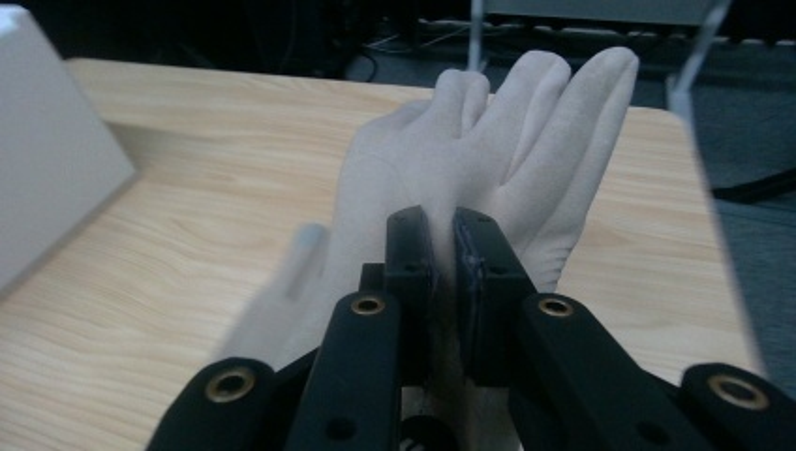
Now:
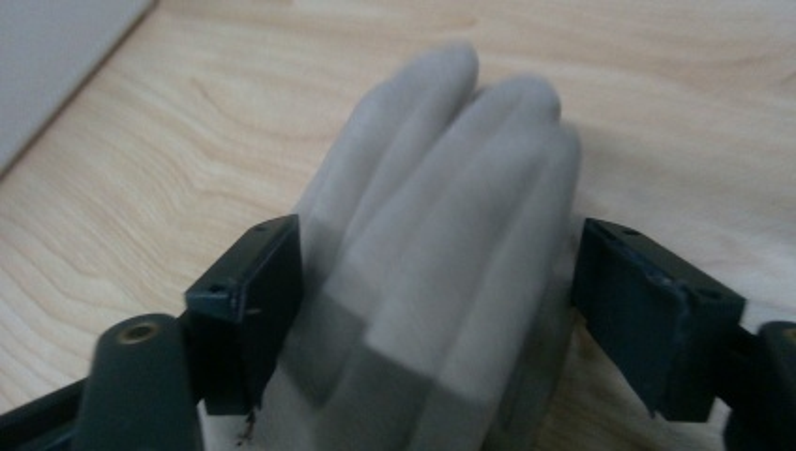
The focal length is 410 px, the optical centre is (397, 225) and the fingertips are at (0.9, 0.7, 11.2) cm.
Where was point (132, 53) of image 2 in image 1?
[124, 205]
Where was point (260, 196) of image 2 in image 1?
[229, 275]
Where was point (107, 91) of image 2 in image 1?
[107, 227]
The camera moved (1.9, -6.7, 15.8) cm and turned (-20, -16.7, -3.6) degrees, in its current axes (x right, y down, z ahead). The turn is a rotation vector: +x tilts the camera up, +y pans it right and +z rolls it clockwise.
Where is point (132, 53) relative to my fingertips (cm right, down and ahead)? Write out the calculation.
Match in image 1: (124, 205)
Lens distortion: small
With the camera's turn undone = (124, 205) rotated by (20, 16.7, 3.6) degrees = (264, 52)
Shift in x = 264 - 132 = 132 px
Pixels from centre = 264 - 397 = -133 px
Depth = (focal length * move right - pixels from centre * move ahead) / shift = (410 * 1.9 - (-133) * 15.8) / 132 = (779 - (-2101.4)) / 132 = 2880.4 / 132 = 21.8 cm
Right of the camera ≈ -14.3 cm
Down from the camera ≈ -9.2 cm
From the fingertips = (right, down, depth) - fingertips = (-14.3, -9.2, 21.8) - (0.9, 0.7, 11.2) = (-15.2, -9.9, 10.6) cm
If I closed now, would that point be between the fingertips? no
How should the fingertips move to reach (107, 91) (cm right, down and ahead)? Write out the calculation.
Match in image 1: (107, 227)
Lens distortion: small
With the camera's turn undone = (107, 227) rotated by (20, 16.7, 3.6) degrees = (253, 74)
Shift in x = 253 - 107 = 146 px
Pixels from centre = 253 - 397 = -144 px
Depth = (focal length * move right - pixels from centre * move ahead) / shift = (410 * 1.9 - (-144) * 15.8) / 146 = (779 - (-2275.2)) / 146 = 3054.2 / 146 = 20.9 cm
Right of the camera ≈ -14.9 cm
Down from the camera ≈ -6.9 cm
From the fingertips = (right, down, depth) - fingertips = (-14.9, -6.9, 20.9) - (0.9, 0.7, 11.2) = (-15.8, -7.6, 9.7) cm
If I closed now, would that point be between the fingertips? no
